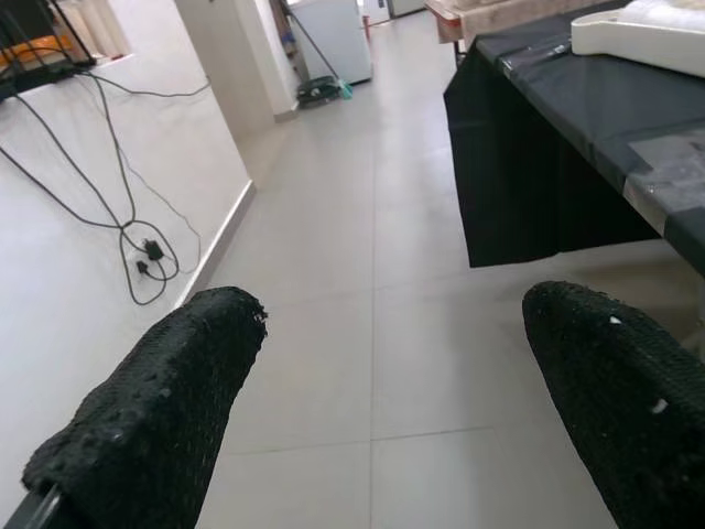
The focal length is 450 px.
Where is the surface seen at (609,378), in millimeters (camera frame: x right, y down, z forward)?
(40, 19, 72)

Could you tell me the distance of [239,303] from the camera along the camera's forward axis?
3.65 inches

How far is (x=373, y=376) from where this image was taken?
3.786ft

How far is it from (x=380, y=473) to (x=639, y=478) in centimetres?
95.7

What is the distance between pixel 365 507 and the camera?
34.80 inches

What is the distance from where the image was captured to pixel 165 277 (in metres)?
1.438

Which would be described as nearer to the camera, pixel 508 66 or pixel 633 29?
pixel 633 29

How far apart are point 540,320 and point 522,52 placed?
66.3cm

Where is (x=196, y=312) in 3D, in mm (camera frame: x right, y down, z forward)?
(-30, 9, 83)

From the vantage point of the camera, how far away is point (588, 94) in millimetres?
450

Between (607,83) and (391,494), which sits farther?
(391,494)

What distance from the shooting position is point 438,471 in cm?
90.4

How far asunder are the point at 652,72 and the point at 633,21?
0.256ft

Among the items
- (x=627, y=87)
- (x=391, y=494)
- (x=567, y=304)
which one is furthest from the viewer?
(x=391, y=494)

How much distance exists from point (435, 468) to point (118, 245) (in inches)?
39.52

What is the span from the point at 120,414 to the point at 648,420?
0.074m

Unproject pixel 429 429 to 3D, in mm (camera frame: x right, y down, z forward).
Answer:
(151, 369, 986)

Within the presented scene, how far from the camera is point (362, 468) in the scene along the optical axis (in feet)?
3.124

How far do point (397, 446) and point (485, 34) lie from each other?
83.8 centimetres

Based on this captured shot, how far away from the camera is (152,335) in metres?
0.076

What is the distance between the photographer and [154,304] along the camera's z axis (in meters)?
1.351

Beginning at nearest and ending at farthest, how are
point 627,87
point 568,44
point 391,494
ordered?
point 627,87 < point 568,44 < point 391,494
